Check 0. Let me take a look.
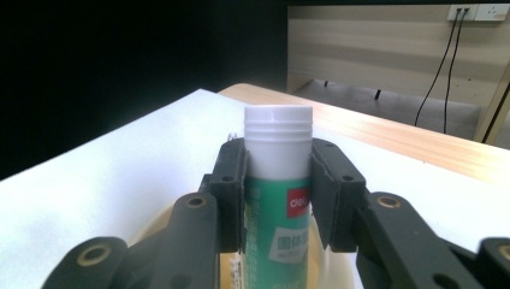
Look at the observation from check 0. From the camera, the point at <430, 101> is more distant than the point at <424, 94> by 308 mm.
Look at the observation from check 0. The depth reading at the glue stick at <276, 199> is 90 mm.
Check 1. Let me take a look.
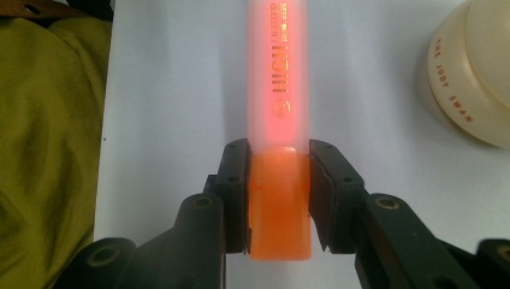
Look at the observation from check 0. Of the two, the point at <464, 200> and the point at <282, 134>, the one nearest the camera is the point at <282, 134>.
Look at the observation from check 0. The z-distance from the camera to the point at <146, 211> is 266 mm.
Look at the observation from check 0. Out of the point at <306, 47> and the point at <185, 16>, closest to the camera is the point at <185, 16>.
